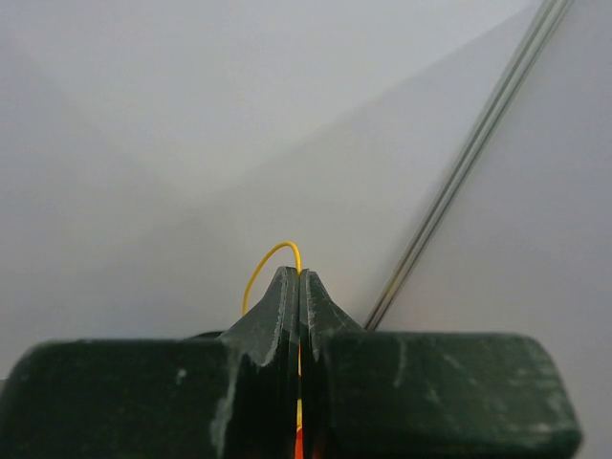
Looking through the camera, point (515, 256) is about 736 millimeters away.
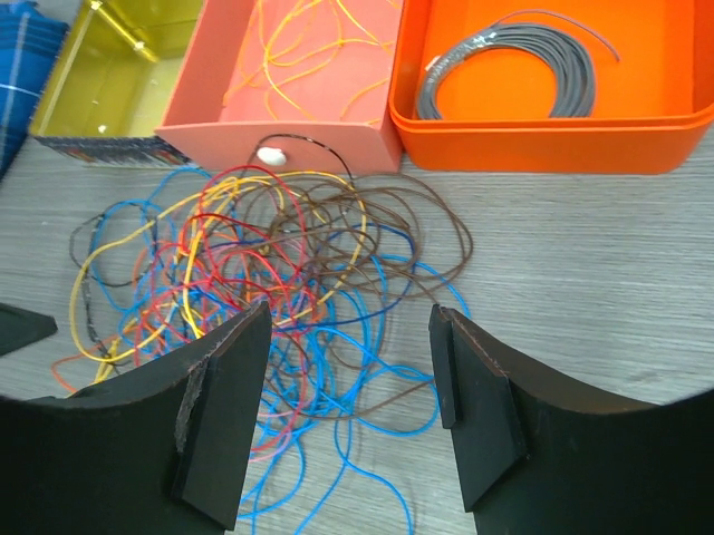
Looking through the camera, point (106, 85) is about 466 millimeters away.
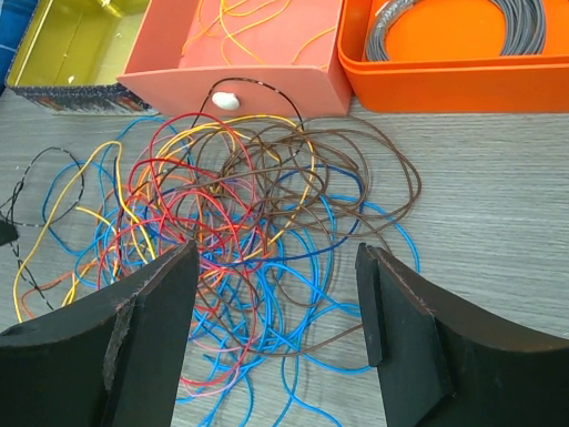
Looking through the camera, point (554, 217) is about 258 millimeters away.
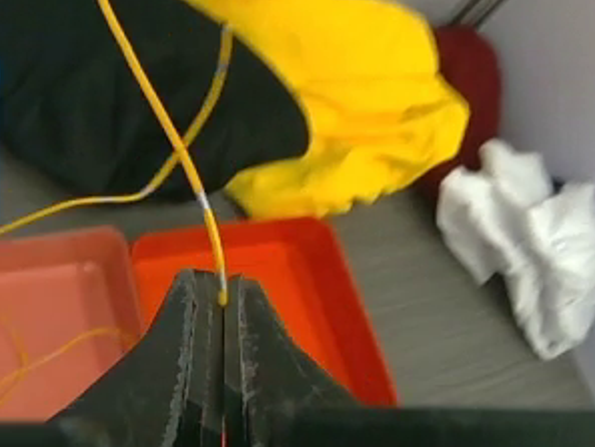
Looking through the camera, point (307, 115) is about 718 millimeters away.
